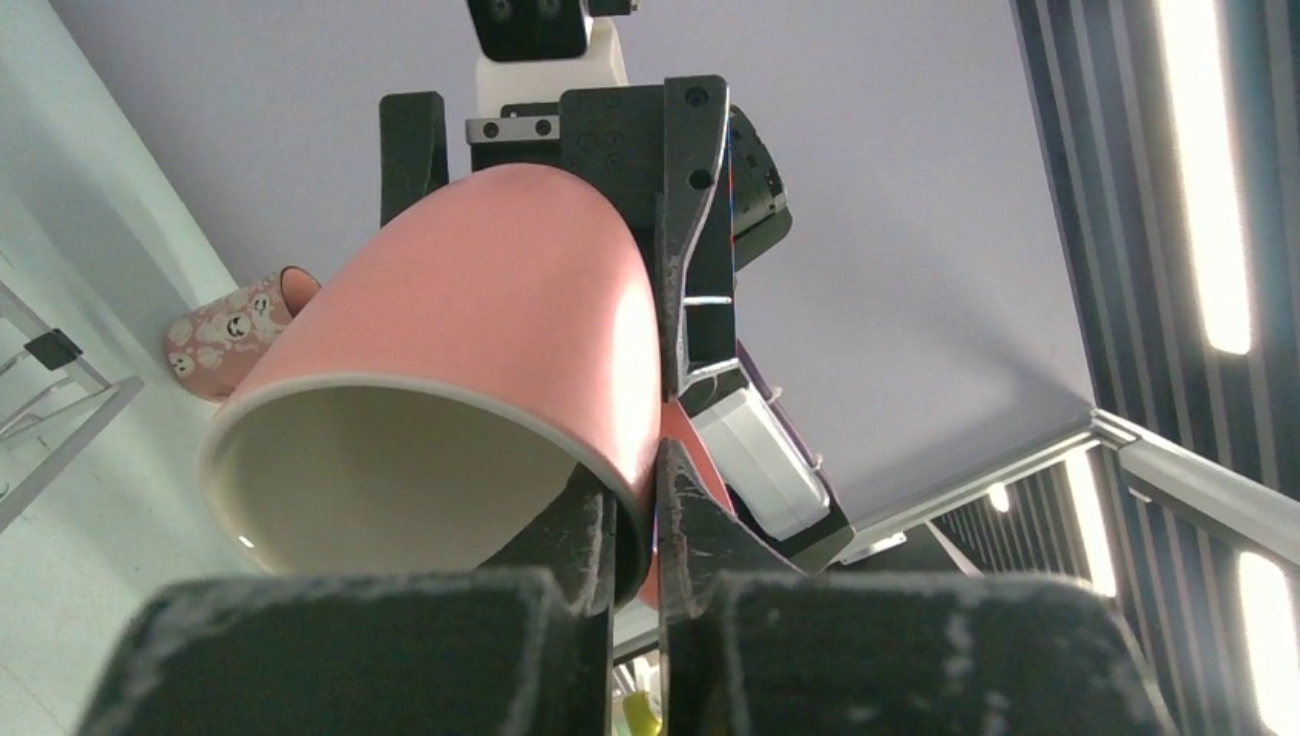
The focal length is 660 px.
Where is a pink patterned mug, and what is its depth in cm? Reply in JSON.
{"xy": [218, 341], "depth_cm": 54.9}
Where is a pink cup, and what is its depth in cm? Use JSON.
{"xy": [457, 376], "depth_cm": 10.0}
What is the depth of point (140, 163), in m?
0.637
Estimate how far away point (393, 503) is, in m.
0.156
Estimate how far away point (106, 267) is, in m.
0.535
